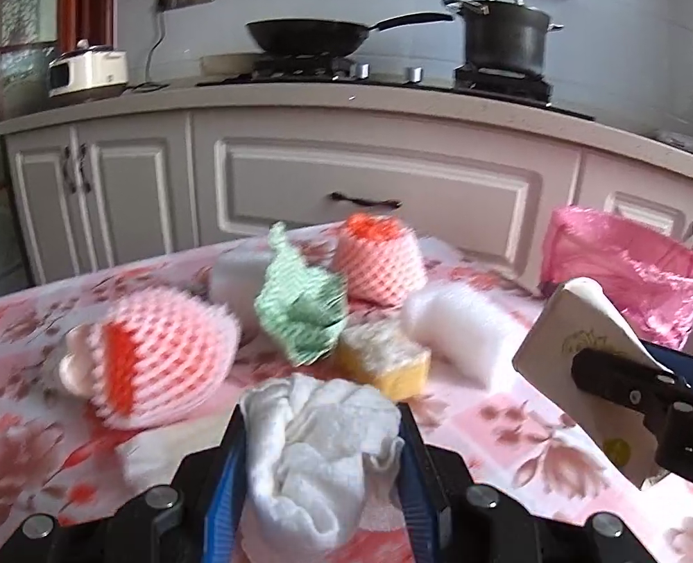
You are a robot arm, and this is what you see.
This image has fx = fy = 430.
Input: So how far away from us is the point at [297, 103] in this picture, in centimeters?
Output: 71 cm
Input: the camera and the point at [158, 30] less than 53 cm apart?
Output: no
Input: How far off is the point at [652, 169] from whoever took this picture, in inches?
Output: 23 in
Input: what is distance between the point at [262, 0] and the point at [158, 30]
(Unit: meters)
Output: 0.44 m
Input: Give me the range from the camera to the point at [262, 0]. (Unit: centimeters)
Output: 117 cm
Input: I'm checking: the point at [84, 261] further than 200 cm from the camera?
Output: no
